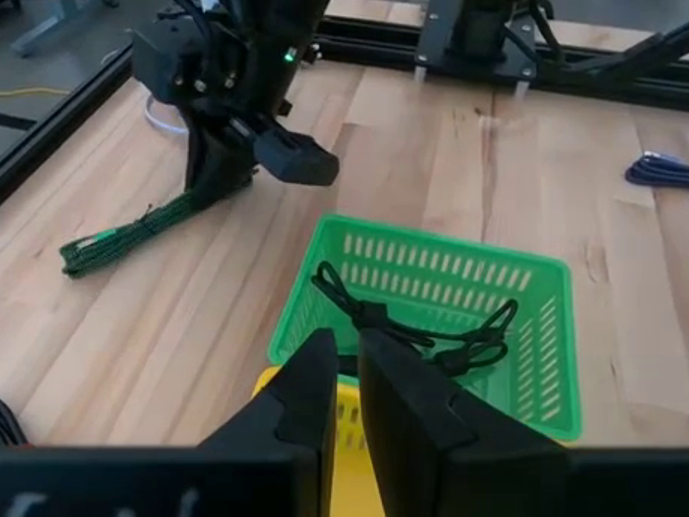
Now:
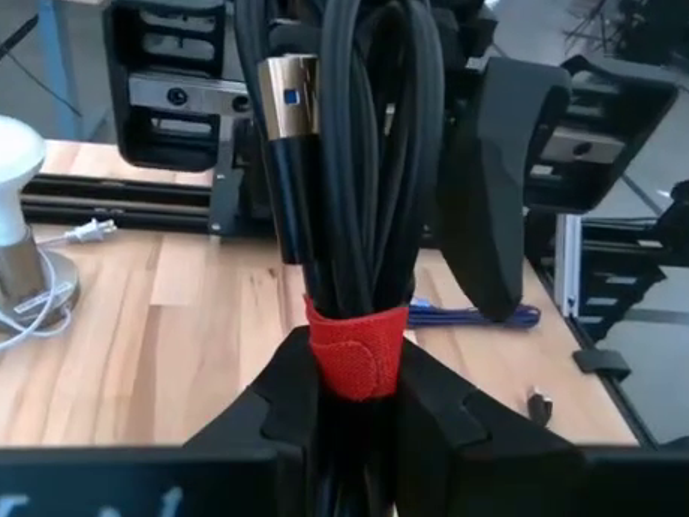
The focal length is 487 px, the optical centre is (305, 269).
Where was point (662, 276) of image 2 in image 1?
out of view
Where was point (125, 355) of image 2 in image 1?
hidden
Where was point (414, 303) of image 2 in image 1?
[654, 155]
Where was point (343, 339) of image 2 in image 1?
moved
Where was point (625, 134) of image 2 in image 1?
moved
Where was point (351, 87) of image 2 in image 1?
out of view
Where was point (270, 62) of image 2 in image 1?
out of view
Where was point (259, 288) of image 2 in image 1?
[461, 122]
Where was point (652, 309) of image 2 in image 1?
out of view
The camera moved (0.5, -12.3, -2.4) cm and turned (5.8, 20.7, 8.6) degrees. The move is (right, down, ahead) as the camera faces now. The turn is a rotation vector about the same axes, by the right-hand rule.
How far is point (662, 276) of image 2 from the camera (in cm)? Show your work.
Match in image 1: out of view, so can't triangulate
Depth by eye ≈ 69.1 cm
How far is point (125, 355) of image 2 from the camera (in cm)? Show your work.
Match in image 1: hidden, so can't triangulate
Depth by eye ≈ 44.2 cm
